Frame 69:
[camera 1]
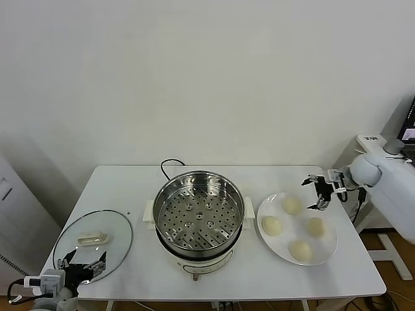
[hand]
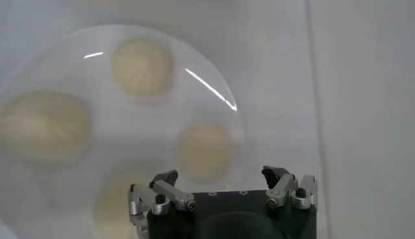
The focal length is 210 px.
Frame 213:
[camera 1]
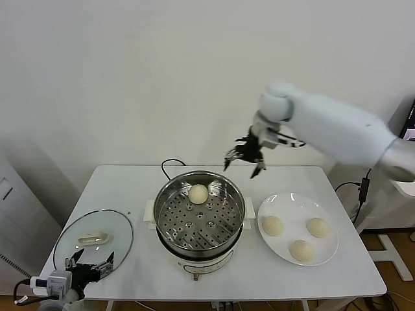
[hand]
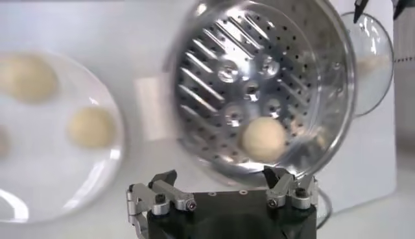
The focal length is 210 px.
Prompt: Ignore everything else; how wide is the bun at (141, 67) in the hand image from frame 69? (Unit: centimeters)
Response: 8.5cm wide.

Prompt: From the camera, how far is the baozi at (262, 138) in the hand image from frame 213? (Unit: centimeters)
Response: The camera is 34.2cm from the baozi at (262, 138) in the hand image from frame 213.

